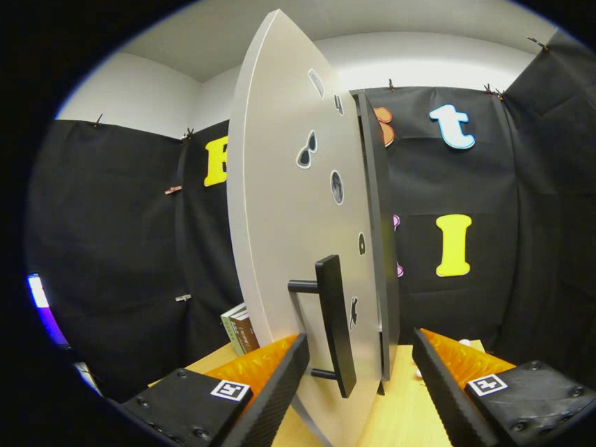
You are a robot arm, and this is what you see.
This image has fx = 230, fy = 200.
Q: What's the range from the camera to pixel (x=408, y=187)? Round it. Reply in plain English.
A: The estimated depth of pixel (x=408, y=187) from the camera is 87 centimetres.
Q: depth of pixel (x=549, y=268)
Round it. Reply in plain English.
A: Measured from the camera, pixel (x=549, y=268) is 48 centimetres away.
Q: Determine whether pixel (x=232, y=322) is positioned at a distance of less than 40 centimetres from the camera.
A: No.
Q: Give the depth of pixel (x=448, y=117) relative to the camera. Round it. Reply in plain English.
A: The estimated depth of pixel (x=448, y=117) from the camera is 79 centimetres.
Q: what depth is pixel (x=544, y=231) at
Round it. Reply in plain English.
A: The camera is separated from pixel (x=544, y=231) by 52 centimetres.
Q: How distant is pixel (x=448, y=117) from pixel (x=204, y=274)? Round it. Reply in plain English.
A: Pixel (x=204, y=274) and pixel (x=448, y=117) sit about 155 centimetres from each other.
